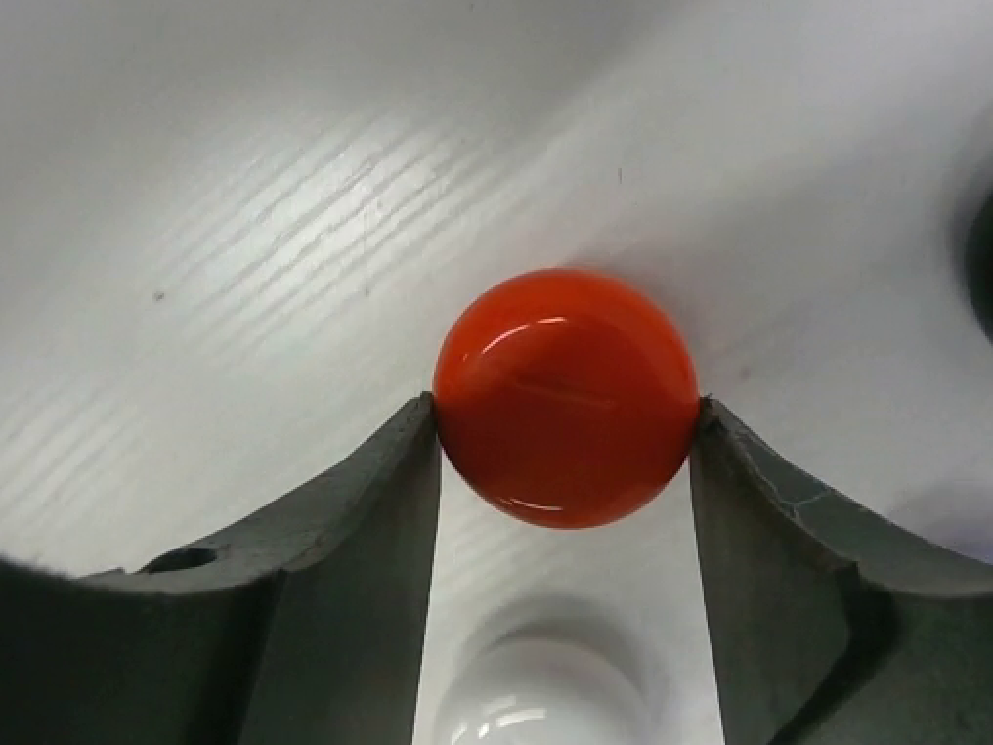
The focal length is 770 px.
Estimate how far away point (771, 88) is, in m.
0.15
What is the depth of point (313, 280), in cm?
16.2
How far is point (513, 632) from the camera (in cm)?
17.4
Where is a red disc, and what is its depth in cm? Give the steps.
Position in the image: (567, 401)
Edges: (436, 398), (698, 398)
Size in the image = 698 − 436 = 262 px
True size ≈ 4.6 cm
Distance = focal length × true size / size in the image = 770 × 4.6 / 262 = 13.5 cm
